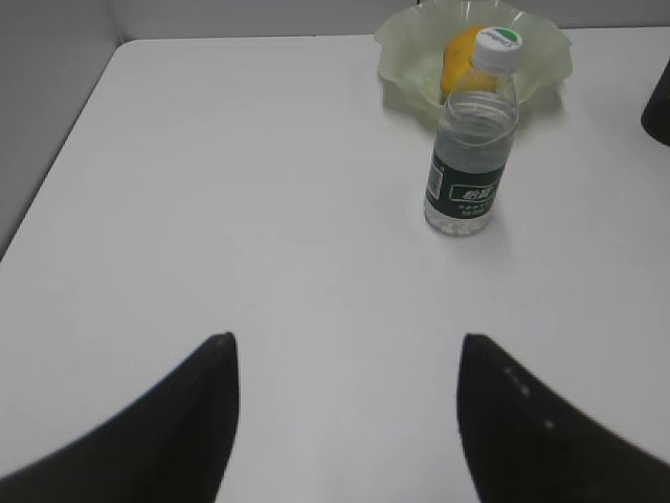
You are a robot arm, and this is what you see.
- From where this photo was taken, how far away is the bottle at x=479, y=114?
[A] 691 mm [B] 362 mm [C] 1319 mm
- B
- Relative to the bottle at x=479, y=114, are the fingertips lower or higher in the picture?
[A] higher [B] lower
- B
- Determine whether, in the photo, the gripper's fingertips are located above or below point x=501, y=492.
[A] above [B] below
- A
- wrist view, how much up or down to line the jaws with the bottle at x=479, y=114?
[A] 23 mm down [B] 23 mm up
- B
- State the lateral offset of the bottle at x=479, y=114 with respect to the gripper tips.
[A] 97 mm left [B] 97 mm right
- B
